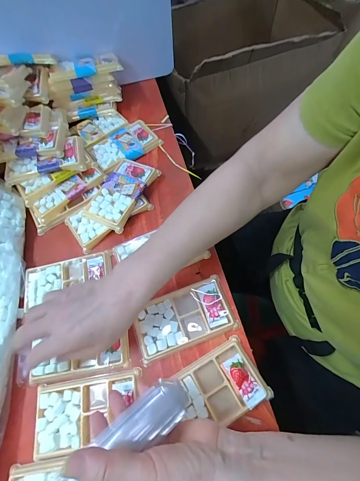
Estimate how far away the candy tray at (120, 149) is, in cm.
49.1
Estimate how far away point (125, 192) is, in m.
0.422
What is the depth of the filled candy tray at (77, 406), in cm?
31.3
